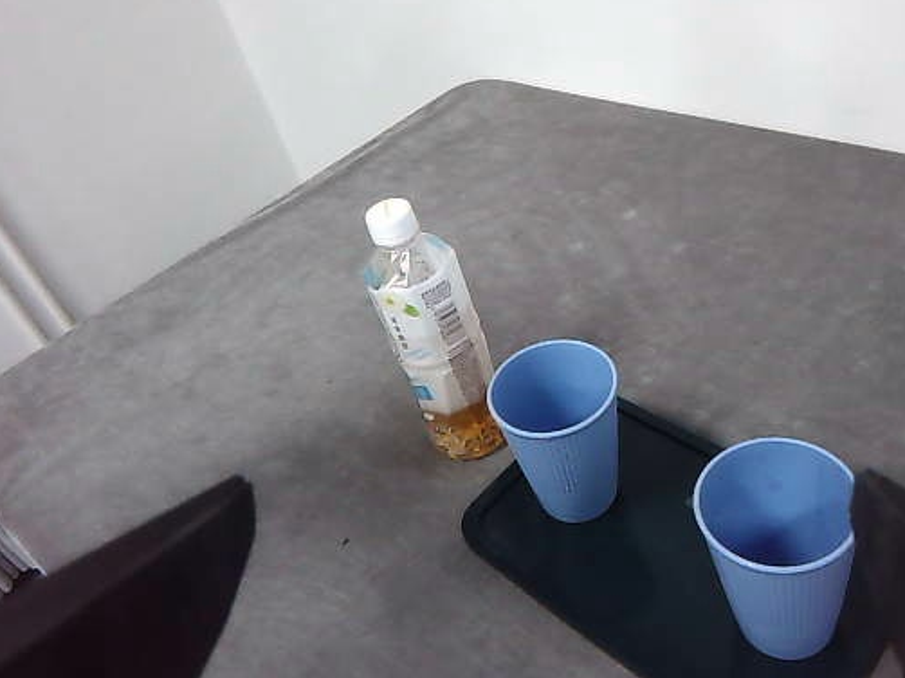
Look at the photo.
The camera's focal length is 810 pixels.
(1) Width across the pale bottle @ <426, 334>, please.
Solution: 62 mm
(2) What's the camera's distance to the tray @ <646, 597>?
Solution: 501 mm
(3) I'd like the distance from the camera to the pale bottle @ <426, 334>.
Solution: 537 mm
